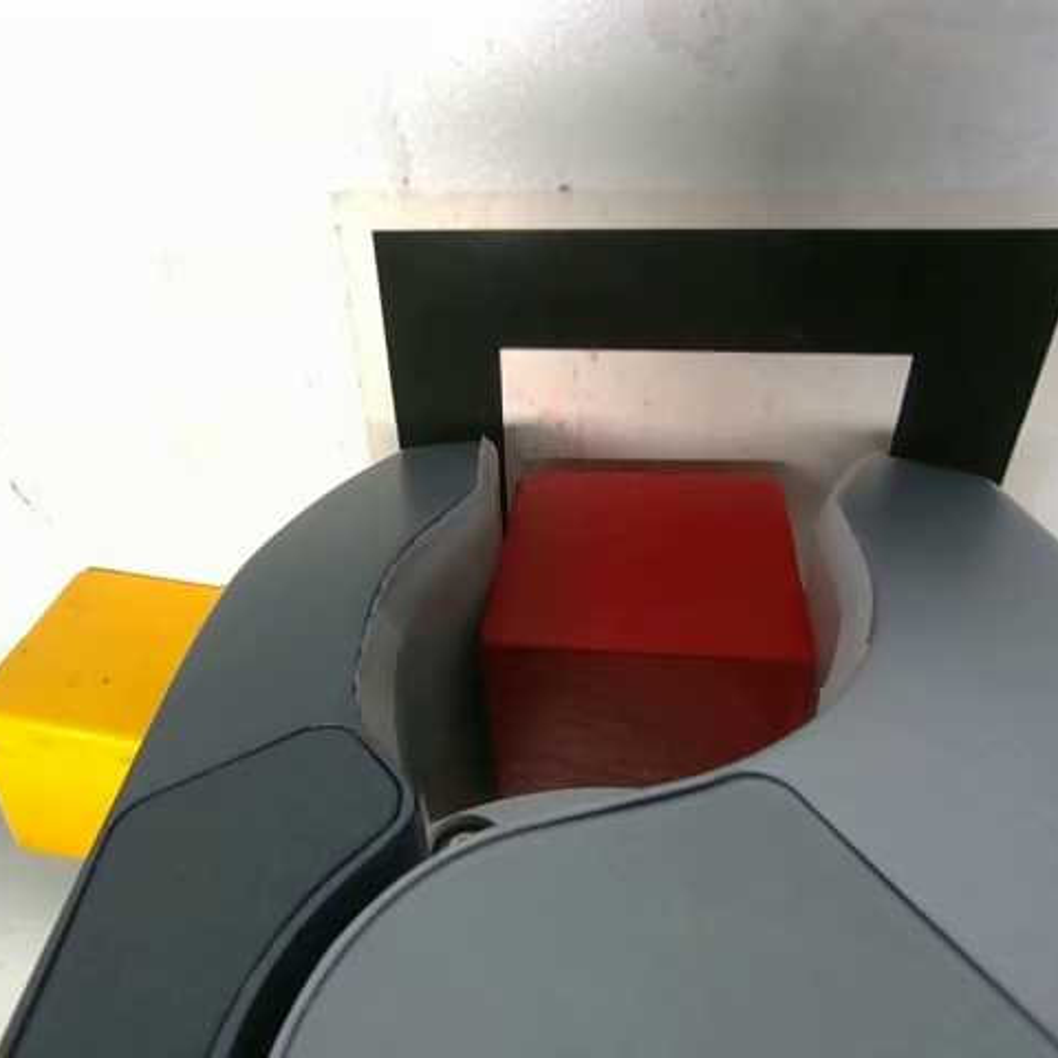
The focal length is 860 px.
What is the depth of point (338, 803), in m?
0.07
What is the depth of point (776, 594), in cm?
11.1
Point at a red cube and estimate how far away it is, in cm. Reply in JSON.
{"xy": [651, 620], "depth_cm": 10.9}
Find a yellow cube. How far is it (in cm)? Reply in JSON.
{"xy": [87, 702], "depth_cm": 14.7}
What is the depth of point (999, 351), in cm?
12.3
